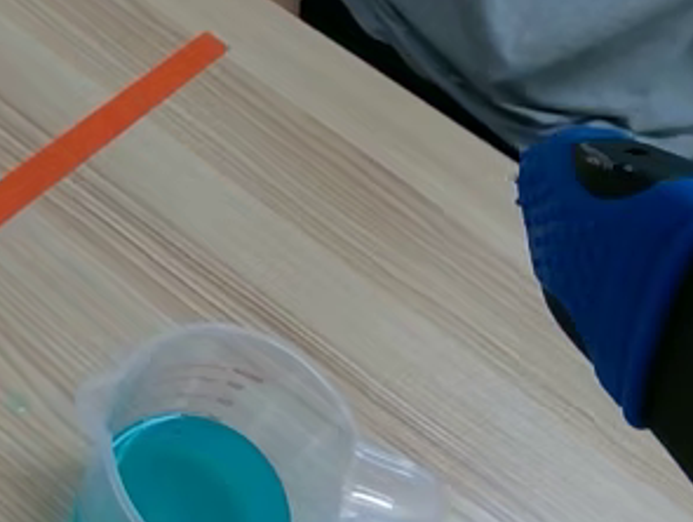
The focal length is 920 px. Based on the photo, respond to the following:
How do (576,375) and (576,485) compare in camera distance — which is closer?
(576,485)

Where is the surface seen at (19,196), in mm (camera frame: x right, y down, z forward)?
(-159, -31, 435)

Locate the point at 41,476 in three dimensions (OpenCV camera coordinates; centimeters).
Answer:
(-12.1, 8.5, 36.4)

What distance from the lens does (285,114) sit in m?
0.537

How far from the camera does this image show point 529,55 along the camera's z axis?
77.5 cm

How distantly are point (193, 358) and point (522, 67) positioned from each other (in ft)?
1.721

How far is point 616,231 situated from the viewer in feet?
0.325

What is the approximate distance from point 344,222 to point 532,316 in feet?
0.366

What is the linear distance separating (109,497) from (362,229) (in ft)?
0.827

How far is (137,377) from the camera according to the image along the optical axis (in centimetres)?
31.5

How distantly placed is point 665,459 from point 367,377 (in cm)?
15.8

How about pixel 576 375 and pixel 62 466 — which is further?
pixel 576 375

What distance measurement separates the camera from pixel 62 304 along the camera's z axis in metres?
0.411

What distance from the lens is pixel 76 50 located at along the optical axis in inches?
19.88

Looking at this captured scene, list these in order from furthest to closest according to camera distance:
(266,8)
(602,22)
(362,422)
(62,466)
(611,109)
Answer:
(611,109), (602,22), (266,8), (362,422), (62,466)

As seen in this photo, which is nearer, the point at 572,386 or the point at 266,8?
the point at 572,386

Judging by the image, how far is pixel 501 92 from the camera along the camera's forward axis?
798 mm

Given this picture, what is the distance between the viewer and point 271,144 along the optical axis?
20.40 inches

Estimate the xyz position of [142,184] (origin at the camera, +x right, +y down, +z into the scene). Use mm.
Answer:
(-106, -39, 467)

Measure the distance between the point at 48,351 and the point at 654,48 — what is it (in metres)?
0.592

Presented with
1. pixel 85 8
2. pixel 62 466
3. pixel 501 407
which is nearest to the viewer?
pixel 62 466

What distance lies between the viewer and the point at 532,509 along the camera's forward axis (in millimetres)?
444

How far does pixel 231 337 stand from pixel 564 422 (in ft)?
0.706
